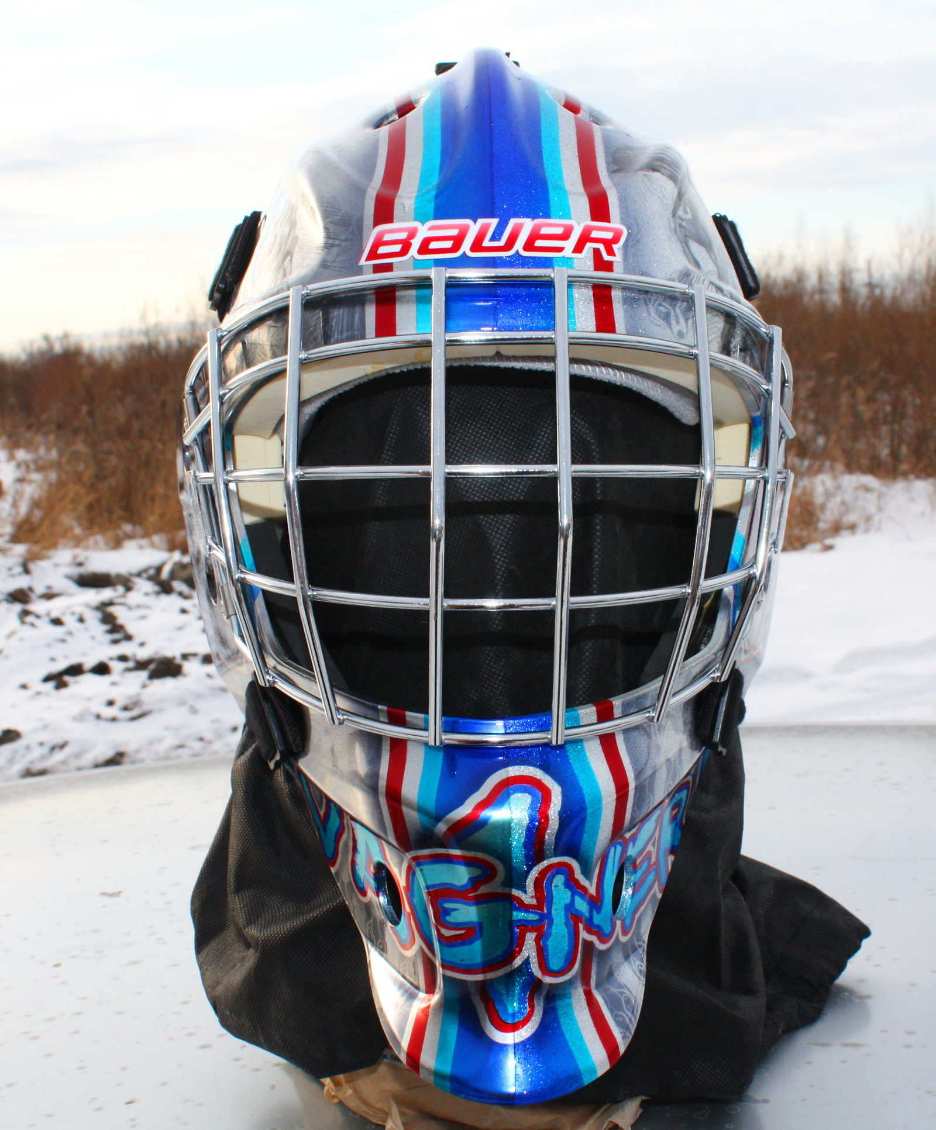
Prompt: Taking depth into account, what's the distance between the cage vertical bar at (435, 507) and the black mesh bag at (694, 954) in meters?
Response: Approximately 0.244 m.

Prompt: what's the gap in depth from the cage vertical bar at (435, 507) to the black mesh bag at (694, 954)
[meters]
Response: About 0.142 m.

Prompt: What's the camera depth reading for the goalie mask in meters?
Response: Depth: 0.593 m.

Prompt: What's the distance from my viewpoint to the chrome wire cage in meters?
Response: Looks like 0.547 m.

